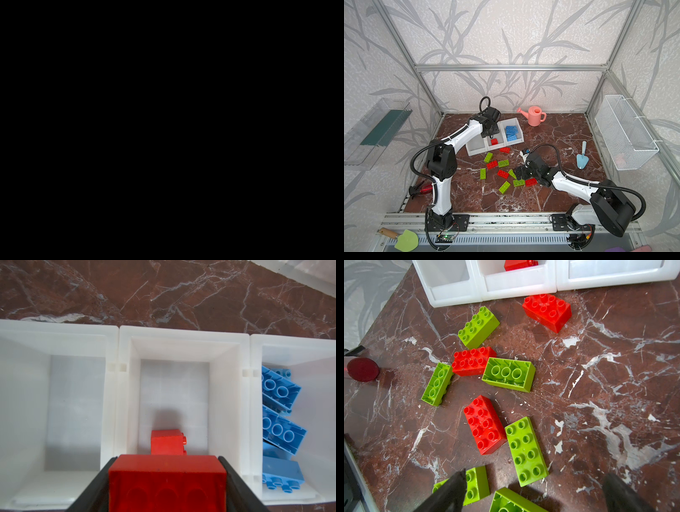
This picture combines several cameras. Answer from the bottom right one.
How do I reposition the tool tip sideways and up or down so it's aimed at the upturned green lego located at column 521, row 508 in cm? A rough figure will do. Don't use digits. left by one centimetre, down by eight centimetres
